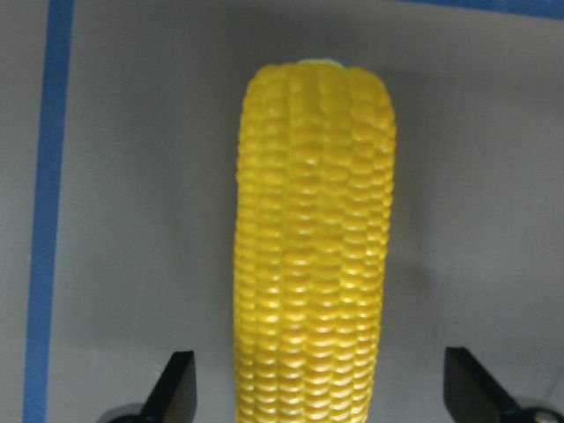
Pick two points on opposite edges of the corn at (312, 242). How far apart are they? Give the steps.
Real size ~ 4.6 cm
Edges: (235, 239), (386, 246)
Apparent size = sqrt((386 - 235)**2 + (246 - 239)**2) = 151 px
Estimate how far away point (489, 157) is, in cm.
15.5
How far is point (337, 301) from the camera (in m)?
0.11
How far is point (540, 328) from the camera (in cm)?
16.0
